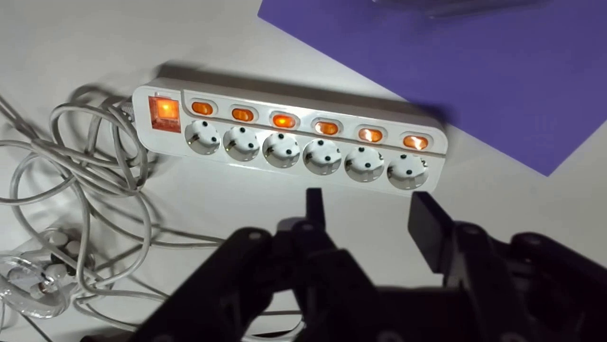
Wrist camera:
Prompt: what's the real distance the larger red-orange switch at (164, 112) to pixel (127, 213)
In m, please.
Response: 0.199m

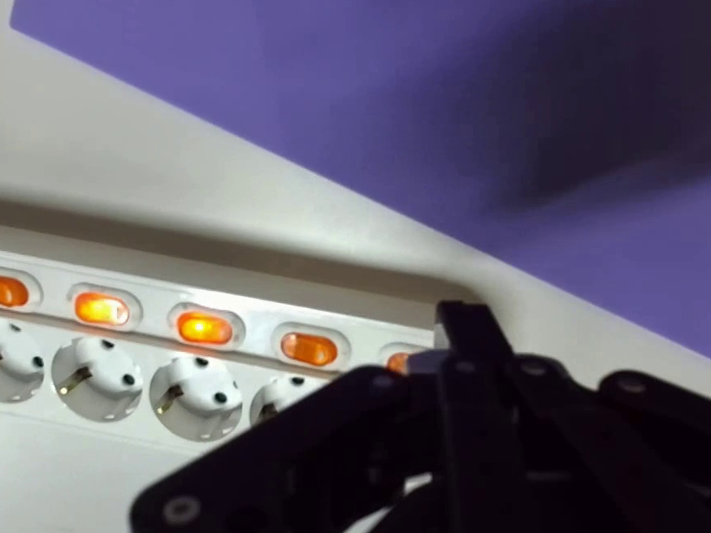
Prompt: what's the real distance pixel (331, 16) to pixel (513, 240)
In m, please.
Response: 0.114m

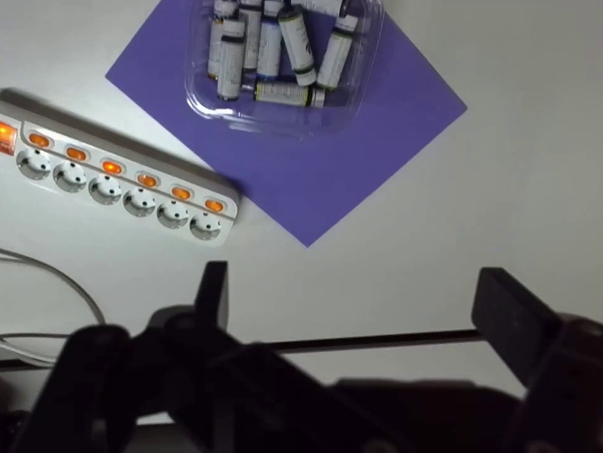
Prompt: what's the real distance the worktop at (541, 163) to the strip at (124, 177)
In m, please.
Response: 0.514m

